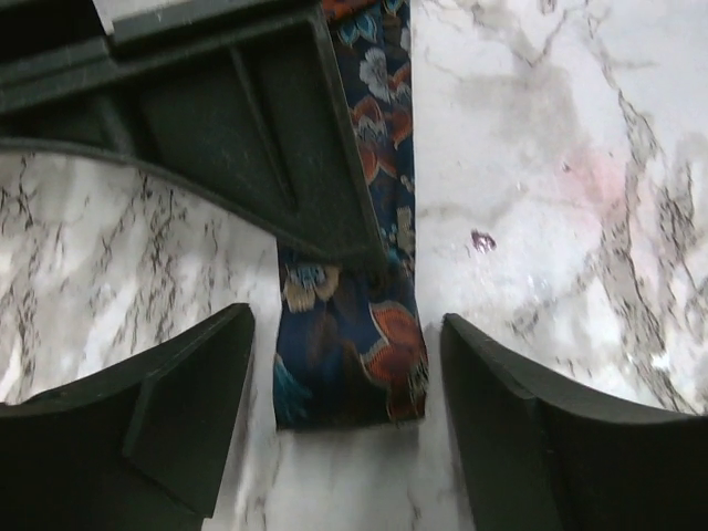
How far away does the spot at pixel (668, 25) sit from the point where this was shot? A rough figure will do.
Around 0.20 m.
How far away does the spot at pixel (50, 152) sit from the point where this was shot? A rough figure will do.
Around 0.11 m.
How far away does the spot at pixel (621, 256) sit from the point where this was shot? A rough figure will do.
Around 0.17 m.
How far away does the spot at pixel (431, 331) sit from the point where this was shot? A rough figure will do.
Around 0.16 m.
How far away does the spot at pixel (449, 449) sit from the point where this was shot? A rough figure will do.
Around 0.07 m.
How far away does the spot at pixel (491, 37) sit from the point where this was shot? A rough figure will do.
Around 0.19 m.
